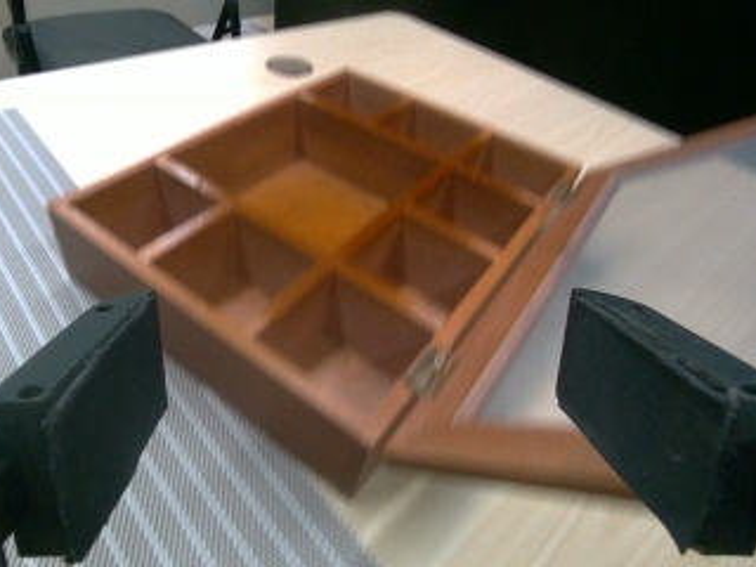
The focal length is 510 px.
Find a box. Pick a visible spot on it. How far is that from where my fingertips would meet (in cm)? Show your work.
Where the fingertips would meet: at (356, 317), depth ≈ 11.4 cm
Box: at (324, 339), depth ≈ 26.7 cm
Ahead = object depth - fingertip depth = 26.7 - 11.4 = 15.3 cm
Right of the fingertips ≈ -0.3 cm
Down from the fingertips ≈ 2.1 cm
Total distance = √(ahead² + right² + down²) = √(15.3² + (-0.3)² + 2.1²) = 15.4 cm
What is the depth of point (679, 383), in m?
0.069
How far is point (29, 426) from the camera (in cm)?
6.2
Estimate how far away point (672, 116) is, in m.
0.919
